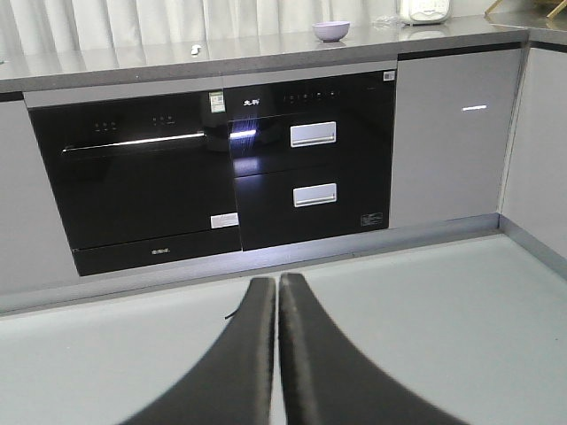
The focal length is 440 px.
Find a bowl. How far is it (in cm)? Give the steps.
Location: (330, 31)
Opposite edges: (314, 31), (346, 31)
Apparent size = 346 − 314 = 32 px
True size ≈ 10.7 cm
Depth = focal length × true size ÷ apparent size = 440 × 10.7 ÷ 32 = 147.1 cm
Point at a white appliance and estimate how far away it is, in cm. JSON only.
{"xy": [428, 13], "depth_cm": 174.8}
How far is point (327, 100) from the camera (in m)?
1.462
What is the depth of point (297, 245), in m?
1.691
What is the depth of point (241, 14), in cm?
187.3
